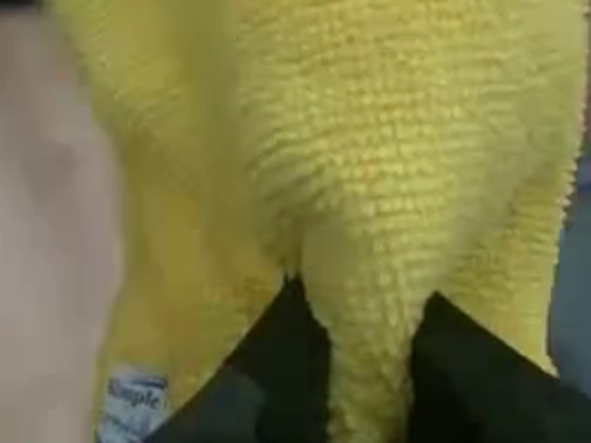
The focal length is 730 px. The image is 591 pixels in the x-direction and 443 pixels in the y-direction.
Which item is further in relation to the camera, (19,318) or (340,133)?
(19,318)

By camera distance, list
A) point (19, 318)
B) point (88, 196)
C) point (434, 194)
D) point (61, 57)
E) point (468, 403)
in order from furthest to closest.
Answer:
point (61, 57)
point (88, 196)
point (19, 318)
point (434, 194)
point (468, 403)

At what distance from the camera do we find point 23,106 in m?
0.617

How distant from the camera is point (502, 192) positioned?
0.308 ft

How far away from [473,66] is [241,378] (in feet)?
0.153

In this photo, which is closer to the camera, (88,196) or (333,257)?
(333,257)

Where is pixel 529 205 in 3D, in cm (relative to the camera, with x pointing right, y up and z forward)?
(3.2, 0.2, 10.0)

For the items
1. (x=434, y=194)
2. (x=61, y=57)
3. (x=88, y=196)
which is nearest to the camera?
(x=434, y=194)

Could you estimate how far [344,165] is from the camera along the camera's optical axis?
0.085 m

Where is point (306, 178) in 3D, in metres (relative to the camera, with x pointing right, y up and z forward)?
(0.001, 0.005, 0.086)

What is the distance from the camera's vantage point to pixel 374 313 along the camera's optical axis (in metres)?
0.086

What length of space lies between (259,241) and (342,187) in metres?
0.015

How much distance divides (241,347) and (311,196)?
1.9cm

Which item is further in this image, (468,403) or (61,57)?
(61,57)

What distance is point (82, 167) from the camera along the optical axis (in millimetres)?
598

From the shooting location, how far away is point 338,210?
8.6cm

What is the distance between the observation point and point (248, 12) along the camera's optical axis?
9.0 cm

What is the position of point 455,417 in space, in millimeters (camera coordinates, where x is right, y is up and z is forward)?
(14, -18, 67)

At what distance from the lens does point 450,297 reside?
94 mm

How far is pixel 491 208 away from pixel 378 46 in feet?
0.083

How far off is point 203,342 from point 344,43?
0.045 m

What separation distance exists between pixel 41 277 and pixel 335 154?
458mm

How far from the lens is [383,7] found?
3.41 inches
